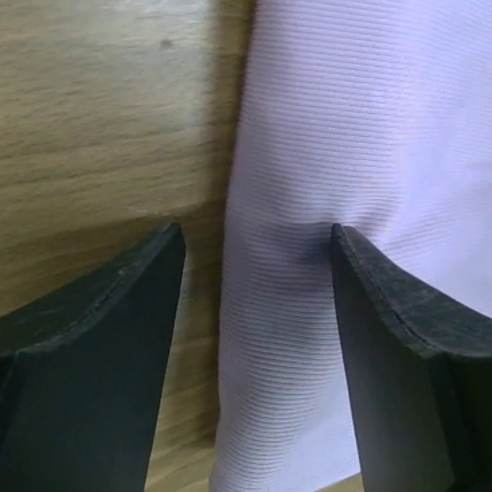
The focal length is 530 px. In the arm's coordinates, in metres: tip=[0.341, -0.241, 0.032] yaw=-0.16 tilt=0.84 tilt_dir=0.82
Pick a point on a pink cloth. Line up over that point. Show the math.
Pink cloth: at (453, 75)
Going straight down, the gripper lands at: (256, 234)
Gap right in the image ≈ 0.068 m
Gap up in the image ≈ 0.043 m
Image right, in the arm's axes = (cos(yaw), sin(yaw)) = (cos(-0.16), sin(-0.16)) = (0.987, -0.159)
Image up, in the arm's axes = (-sin(yaw), cos(yaw)) = (0.159, 0.987)
Move = gap right × image right + gap up × image up = 0.068 × (0.987, -0.159) + 0.043 × (0.159, 0.987) = (0.074, 0.032) m
Target = tip + move = (0.341, -0.241) + (0.074, 0.032) = (0.415, -0.209) m
Distance to move = √(0.074² + 0.032²) = 0.081 m
Lined up to begin with (within 0.02 m)? 0.081 ≥ 0.02, so no
